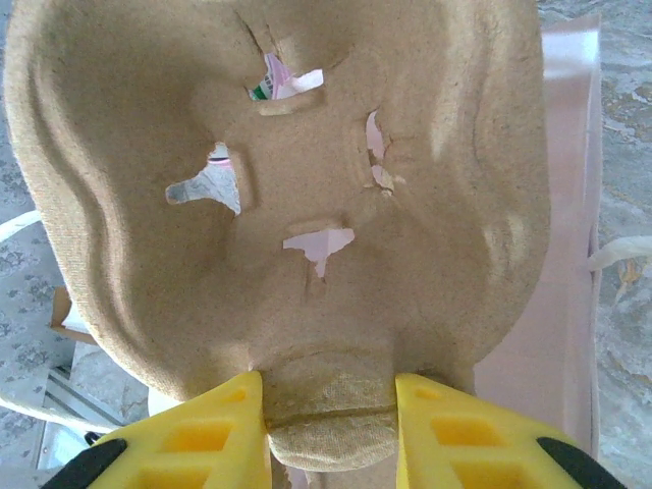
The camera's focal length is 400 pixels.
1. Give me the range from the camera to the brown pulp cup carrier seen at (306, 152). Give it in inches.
4.4 inches
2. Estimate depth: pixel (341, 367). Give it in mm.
88 millimeters
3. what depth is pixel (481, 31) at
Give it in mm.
69 millimeters
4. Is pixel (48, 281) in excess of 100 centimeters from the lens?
no
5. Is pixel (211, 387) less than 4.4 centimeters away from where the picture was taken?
no
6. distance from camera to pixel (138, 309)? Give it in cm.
9.1 centimeters
